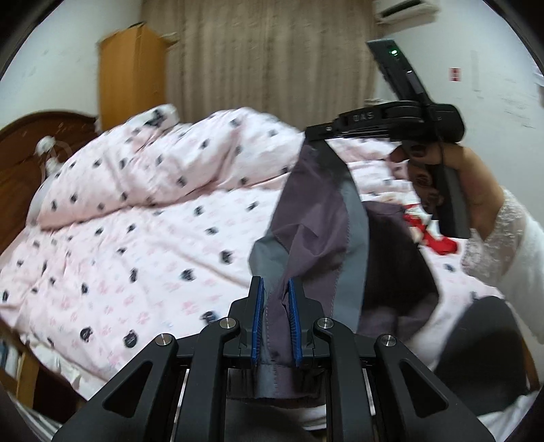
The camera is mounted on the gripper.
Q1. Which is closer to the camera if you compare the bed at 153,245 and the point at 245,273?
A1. the point at 245,273

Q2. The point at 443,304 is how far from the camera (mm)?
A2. 288 mm

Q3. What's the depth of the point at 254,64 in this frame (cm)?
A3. 160.6 cm

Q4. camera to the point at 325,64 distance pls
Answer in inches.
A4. 63.9 in

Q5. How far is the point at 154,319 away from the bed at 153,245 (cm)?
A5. 22.8 cm

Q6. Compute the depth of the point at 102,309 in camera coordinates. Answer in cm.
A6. 26.4 cm

